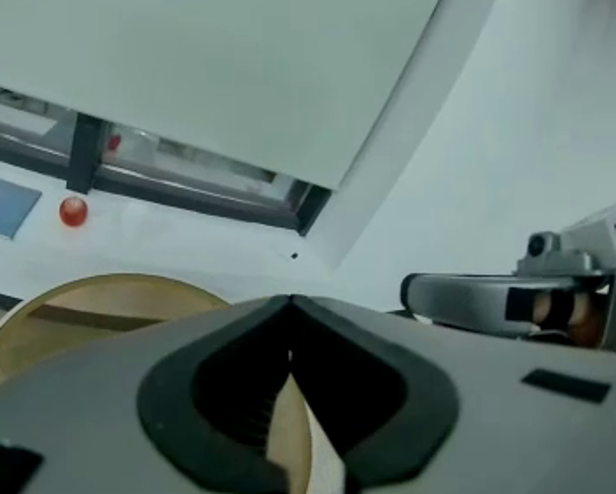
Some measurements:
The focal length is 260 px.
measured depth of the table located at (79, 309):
47 centimeters
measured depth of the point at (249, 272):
88 centimeters
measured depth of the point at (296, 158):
85 centimeters
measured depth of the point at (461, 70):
65 centimeters
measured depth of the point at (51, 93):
41 centimeters
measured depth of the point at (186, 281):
71 centimeters
